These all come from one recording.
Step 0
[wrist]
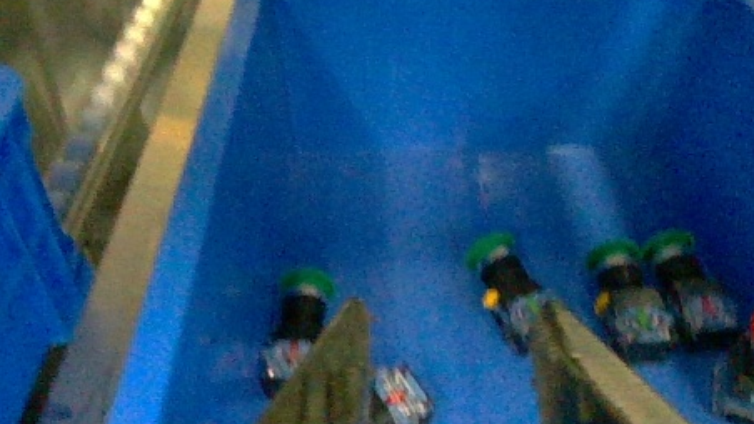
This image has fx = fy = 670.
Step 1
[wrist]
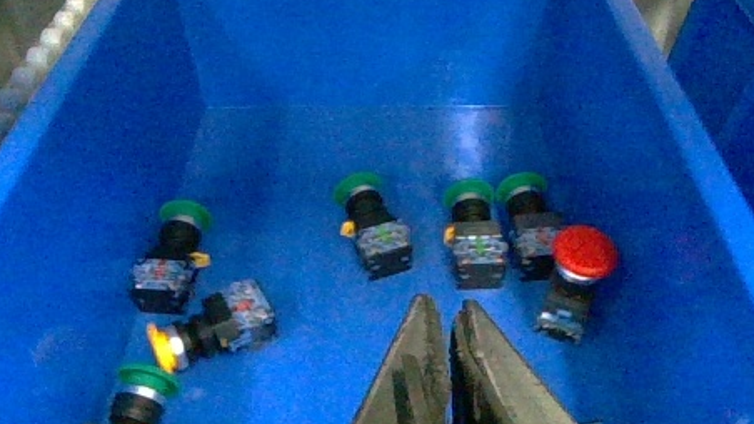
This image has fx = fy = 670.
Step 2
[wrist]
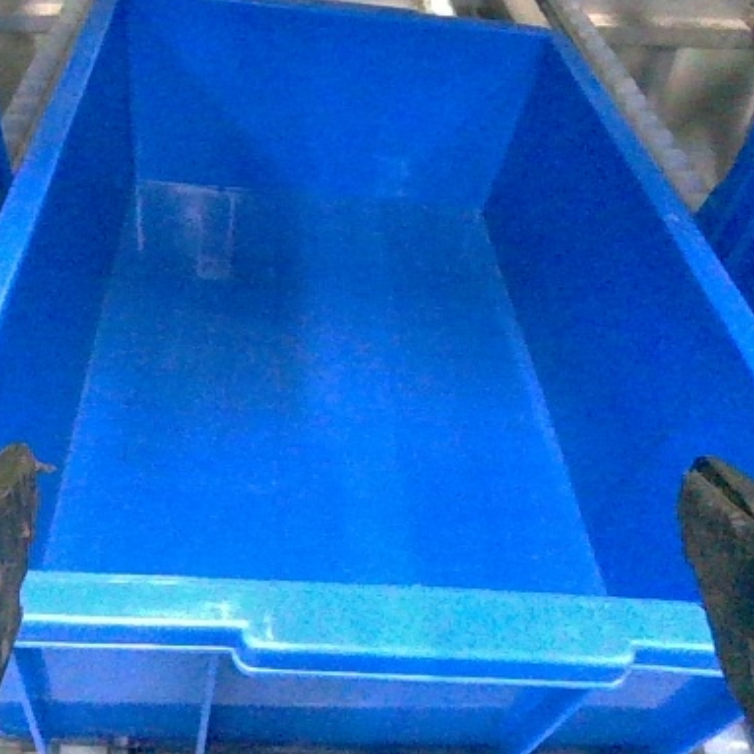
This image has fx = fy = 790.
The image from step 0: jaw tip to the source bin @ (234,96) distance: 29 centimeters
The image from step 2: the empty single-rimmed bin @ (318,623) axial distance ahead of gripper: 7 centimeters
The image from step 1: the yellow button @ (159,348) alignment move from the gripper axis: 14 centimeters left, 23 centimeters down
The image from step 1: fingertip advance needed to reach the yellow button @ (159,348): 22 centimeters
